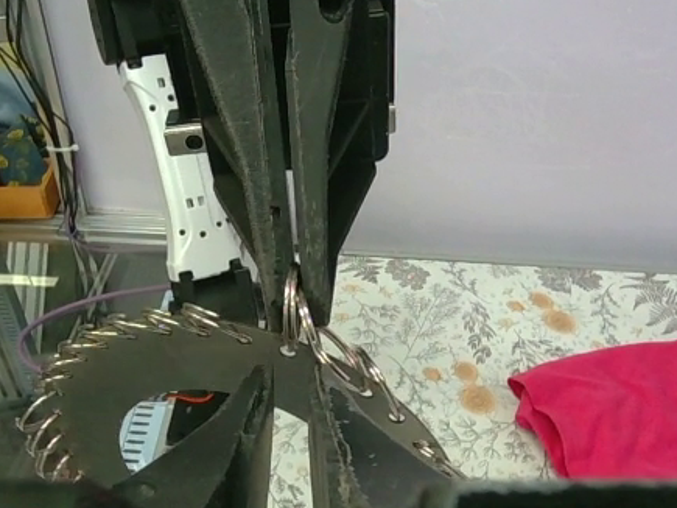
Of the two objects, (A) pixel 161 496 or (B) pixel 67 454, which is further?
(B) pixel 67 454

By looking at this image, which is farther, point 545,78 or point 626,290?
point 626,290

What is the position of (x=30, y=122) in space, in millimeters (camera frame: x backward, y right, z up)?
(-923, -477, 204)

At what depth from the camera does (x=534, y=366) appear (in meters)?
0.700

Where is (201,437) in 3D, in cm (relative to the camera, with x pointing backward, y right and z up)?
(-9.3, -2.2, -2.9)

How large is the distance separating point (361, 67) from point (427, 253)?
769 mm

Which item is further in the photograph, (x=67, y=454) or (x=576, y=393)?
(x=576, y=393)

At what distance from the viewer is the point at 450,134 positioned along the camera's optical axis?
81.8cm

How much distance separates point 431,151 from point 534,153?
135 millimetres

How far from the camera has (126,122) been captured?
801 millimetres

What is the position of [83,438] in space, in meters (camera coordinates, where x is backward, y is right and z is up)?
(-0.169, -0.074, -0.054)

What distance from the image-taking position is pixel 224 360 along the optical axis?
162 millimetres

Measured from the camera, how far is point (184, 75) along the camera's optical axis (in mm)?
196

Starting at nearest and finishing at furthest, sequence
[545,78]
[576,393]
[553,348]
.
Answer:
[576,393] → [553,348] → [545,78]

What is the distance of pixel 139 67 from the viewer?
0.504 m

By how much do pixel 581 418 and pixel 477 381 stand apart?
0.114 meters

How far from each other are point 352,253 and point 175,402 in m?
0.353

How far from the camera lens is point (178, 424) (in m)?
0.590

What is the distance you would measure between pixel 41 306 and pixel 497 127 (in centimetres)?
61.8

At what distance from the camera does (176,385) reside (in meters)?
0.168

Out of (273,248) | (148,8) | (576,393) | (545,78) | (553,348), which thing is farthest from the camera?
(545,78)

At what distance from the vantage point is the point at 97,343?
16.0 centimetres

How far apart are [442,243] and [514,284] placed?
0.140 m
